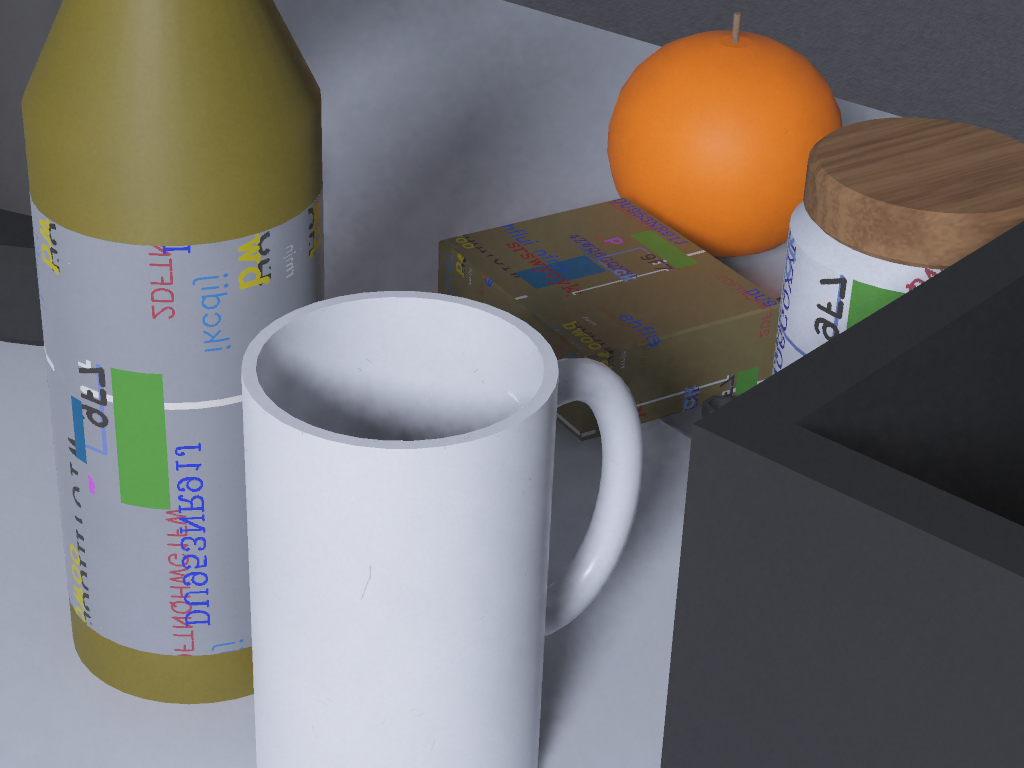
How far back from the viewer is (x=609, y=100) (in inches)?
32.81

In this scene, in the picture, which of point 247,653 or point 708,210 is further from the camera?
point 708,210

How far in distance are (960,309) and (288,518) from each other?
0.148m

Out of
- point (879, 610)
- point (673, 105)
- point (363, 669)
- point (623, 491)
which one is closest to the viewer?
point (879, 610)

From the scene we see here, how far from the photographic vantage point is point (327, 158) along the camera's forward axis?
30.42 inches

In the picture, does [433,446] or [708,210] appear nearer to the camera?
[433,446]

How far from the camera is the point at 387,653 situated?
1.363 ft

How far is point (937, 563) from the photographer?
351 mm

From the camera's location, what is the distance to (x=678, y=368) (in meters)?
0.606

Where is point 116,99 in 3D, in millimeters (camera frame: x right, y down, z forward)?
(-82, -59, 415)

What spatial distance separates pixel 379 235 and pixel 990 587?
40.3 cm

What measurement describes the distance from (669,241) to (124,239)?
0.864 ft

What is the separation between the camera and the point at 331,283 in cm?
68.3

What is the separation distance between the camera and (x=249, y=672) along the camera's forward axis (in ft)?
1.606

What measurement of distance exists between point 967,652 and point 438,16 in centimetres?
61.0

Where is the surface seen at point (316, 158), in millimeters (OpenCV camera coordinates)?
(-44, -50, 445)

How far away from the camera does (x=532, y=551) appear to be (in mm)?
423
